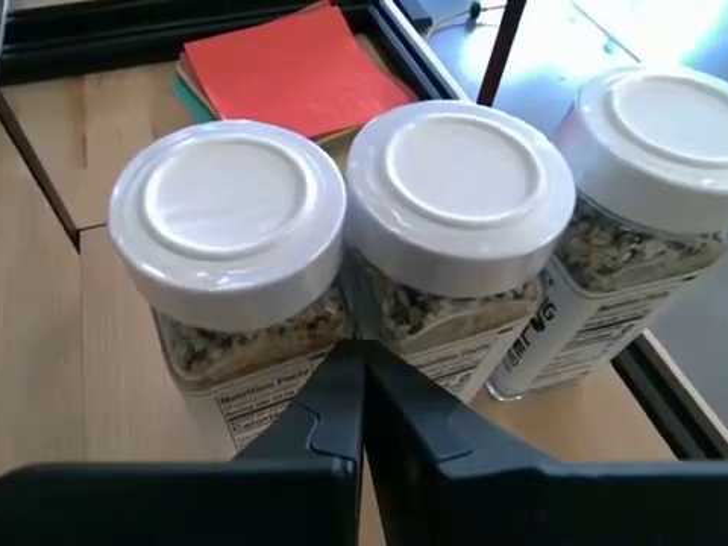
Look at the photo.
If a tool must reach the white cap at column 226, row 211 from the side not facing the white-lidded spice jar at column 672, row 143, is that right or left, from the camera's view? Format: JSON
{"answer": "left"}
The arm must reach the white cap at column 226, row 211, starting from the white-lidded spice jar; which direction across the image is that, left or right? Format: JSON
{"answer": "left"}
